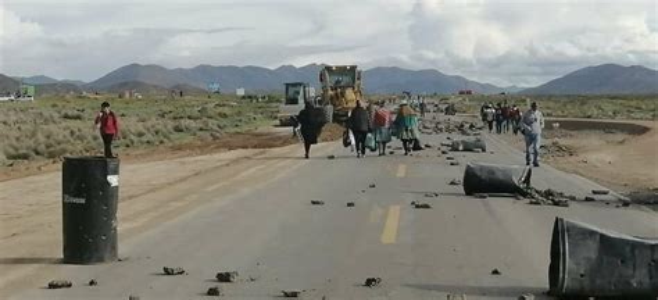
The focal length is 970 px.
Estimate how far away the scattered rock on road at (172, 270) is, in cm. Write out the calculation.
Endpoints: (162, 270), (185, 272)
True span ≈ 23.3 cm
Span in the image = √((185 - 162)² + (272 - 270)²) = 23 px
Distance from the camera = focal length · true span / span in the image = 970 · 23.3 / 23 = 982.7 cm
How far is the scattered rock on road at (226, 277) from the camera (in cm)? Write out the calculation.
Endpoints: (215, 276), (237, 276)
True span ≈ 21.6 cm
Span in the image = 237 - 215 = 22 px
Distance from the camera = focal length · true span / span in the image = 970 · 21.6 / 22 = 952.4 cm
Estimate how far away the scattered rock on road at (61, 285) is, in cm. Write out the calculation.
Endpoints: (47, 284), (72, 284)
True span ≈ 23.6 cm
Span in the image = 72 - 47 = 25 px
Distance from the camera = focal length · true span / span in the image = 970 · 23.6 / 25 = 915.7 cm
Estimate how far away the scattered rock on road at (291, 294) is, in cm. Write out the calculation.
Endpoints: (281, 292), (302, 292)
True span ≈ 18.9 cm
Span in the image = 302 - 281 = 21 px
Distance from the camera = focal length · true span / span in the image = 970 · 18.9 / 21 = 873.0 cm
